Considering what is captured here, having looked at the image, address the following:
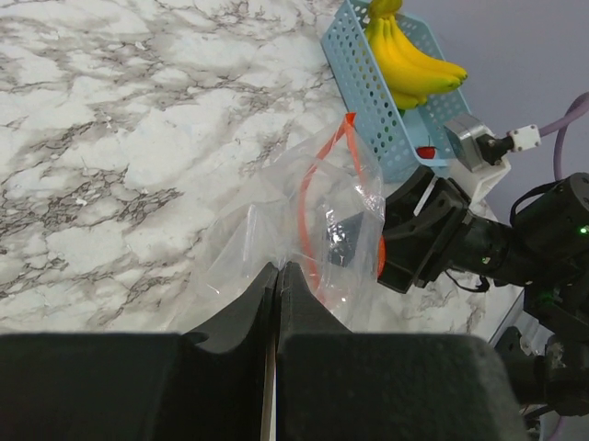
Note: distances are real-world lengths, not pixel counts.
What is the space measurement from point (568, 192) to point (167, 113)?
0.39 m

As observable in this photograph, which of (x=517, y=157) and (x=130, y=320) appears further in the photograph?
(x=517, y=157)

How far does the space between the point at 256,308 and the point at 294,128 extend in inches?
16.73

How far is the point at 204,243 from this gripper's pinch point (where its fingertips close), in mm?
229

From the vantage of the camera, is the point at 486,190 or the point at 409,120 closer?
the point at 486,190

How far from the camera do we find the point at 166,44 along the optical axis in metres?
0.42

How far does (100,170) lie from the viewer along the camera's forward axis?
333 mm

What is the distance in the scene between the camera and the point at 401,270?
1.098ft

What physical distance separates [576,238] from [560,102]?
0.43 meters

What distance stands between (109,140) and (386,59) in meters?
0.42

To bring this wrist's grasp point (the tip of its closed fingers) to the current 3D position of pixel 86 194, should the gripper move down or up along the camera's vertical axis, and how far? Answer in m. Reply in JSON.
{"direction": "up", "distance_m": 0.046}

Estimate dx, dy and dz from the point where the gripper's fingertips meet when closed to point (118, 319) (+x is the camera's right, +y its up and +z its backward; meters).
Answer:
(-0.142, -0.060, -0.148)

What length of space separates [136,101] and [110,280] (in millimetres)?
193

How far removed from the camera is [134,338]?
0.03 metres

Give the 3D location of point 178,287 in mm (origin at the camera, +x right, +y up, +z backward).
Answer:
(-111, -57, -333)

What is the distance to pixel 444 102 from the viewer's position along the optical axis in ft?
2.09

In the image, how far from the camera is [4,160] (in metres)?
0.29

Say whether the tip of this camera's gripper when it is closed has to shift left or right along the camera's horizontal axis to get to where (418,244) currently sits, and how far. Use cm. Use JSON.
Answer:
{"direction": "right", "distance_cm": 11.3}

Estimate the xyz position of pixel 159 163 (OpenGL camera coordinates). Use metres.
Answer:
(-0.141, 0.064, -0.367)

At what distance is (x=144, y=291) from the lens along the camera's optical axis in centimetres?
31.6

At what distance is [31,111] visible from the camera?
0.32m

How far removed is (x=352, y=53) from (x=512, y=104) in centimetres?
32.6

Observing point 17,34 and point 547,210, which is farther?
point 17,34

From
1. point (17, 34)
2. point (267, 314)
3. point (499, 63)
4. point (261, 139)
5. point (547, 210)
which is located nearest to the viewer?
point (267, 314)

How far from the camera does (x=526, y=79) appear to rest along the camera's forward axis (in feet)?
2.02

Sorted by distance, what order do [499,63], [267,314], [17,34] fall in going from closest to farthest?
[267,314] < [17,34] < [499,63]

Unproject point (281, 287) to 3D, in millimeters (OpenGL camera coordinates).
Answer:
(-5, -19, -114)
